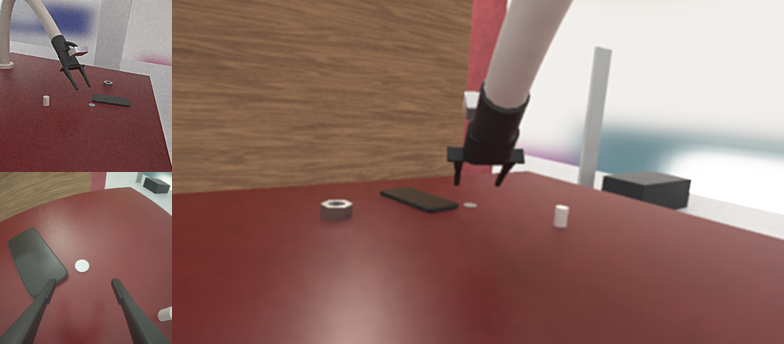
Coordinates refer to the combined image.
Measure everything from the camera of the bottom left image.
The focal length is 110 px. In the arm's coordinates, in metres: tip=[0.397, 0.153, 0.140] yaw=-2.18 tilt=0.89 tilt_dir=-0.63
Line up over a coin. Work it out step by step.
Coin: at (82, 266)
Where the gripper would land if lowered straight down: (82, 293)
Gap right in the picture: about -0.001 m
Gap up in the picture: about 0.045 m
Picture right, in the arm's axes = (cos(yaw), sin(yaw)) = (cos(-2.18), sin(-2.18)) = (-0.572, -0.820)
Picture up, in the arm's axes = (-sin(yaw), cos(yaw)) = (0.820, -0.572)
Move = gap right * picture right + gap up * picture up = -0.001 * (-0.572, -0.820) + 0.045 * (0.820, -0.572) = (0.037, -0.025) m
Goal = tip + move = (0.397, 0.153) + (0.037, -0.025) = (0.434, 0.128) m
Distance to move = sqrt(0.037^2 + (-0.025)^2) = 0.045 m
Already lined up (within 0.02 m)? 0.045 >= 0.02, so no
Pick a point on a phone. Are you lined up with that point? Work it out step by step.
Phone: at (35, 261)
Where the gripper would land if lowered straight down: (82, 293)
Gap right in the picture: about -0.080 m
Gap up in the picture: about 0.049 m
Picture right, in the arm's axes = (cos(yaw), sin(yaw)) = (cos(-2.18), sin(-2.18)) = (-0.572, -0.820)
Picture up, in the arm's axes = (-sin(yaw), cos(yaw)) = (0.820, -0.572)
Move = gap right * picture right + gap up * picture up = -0.080 * (-0.572, -0.820) + 0.049 * (0.820, -0.572) = (0.086, 0.038) m
Goal = tip + move = (0.397, 0.153) + (0.086, 0.038) = (0.483, 0.191) m
Distance to move = sqrt(0.086^2 + 0.038^2) = 0.094 m
Lined up (within 0.02 m)? 0.094 >= 0.02, so no
